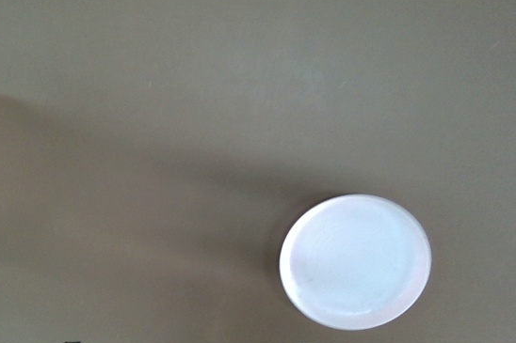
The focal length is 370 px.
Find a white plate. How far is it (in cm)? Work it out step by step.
Position in the image: (356, 257)
Opposite edges: (280, 262), (430, 262)
Span in pixels = 430 − 280 = 150 px
True span ≈ 18.8 cm
Depth = focal length × true span / span in pixels = 370 × 18.8 / 150 = 46.4 cm
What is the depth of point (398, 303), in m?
0.481
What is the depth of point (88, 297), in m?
0.580
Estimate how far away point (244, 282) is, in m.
0.524
